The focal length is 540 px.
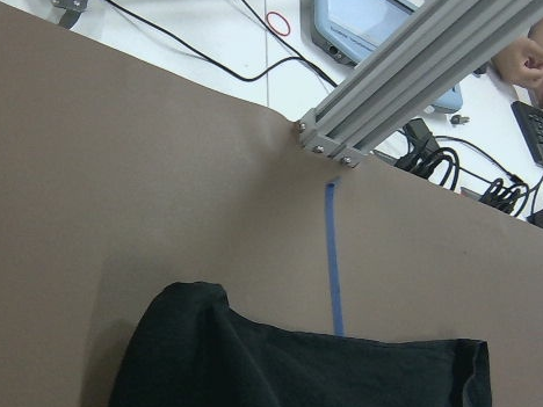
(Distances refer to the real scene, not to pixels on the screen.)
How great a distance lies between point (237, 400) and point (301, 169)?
0.23 metres

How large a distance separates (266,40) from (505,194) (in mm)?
400

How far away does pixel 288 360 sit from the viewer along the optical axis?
37.4 centimetres

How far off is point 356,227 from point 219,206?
0.469 feet

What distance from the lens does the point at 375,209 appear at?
1.714ft

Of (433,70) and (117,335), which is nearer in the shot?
(117,335)

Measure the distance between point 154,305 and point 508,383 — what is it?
374 mm

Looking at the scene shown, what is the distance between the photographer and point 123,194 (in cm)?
37.2

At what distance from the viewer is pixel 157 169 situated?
39.8cm

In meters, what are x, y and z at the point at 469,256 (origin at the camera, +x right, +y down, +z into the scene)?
(0.208, 0.057, 0.575)

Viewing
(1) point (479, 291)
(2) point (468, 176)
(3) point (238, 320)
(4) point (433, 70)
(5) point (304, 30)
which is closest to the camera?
(3) point (238, 320)

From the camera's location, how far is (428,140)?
32.63 inches

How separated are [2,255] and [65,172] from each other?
7.3cm

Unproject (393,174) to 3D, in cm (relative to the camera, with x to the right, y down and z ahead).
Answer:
(12.6, -3.0, 56.6)

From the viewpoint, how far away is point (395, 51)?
16.38 inches

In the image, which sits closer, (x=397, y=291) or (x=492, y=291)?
(x=397, y=291)

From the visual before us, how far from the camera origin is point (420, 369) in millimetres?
445

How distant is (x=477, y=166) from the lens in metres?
0.91

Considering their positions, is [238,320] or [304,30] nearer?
[238,320]

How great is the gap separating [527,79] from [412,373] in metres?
0.87

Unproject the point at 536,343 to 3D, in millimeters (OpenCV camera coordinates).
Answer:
(278, 148, 571)

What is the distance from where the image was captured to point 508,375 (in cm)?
52.0

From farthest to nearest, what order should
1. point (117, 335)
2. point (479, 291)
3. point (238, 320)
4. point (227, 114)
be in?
point (479, 291), point (227, 114), point (238, 320), point (117, 335)
